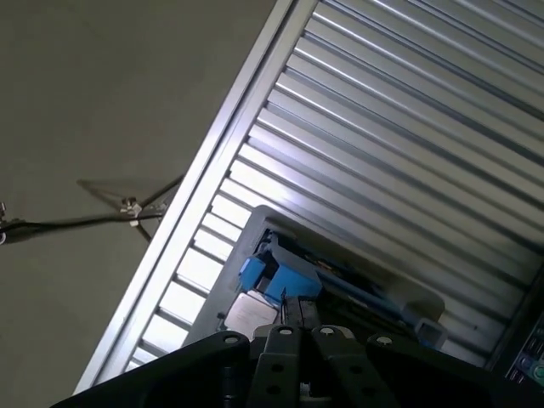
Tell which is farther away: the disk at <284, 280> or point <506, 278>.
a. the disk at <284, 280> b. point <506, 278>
b. point <506, 278>
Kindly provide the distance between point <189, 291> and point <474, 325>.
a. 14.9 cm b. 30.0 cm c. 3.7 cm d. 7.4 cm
b. 30.0 cm
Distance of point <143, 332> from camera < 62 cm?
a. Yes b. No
a. Yes
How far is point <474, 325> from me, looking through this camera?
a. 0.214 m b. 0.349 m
b. 0.349 m
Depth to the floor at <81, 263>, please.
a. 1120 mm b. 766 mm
a. 1120 mm
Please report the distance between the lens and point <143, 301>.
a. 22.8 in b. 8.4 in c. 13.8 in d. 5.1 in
c. 13.8 in
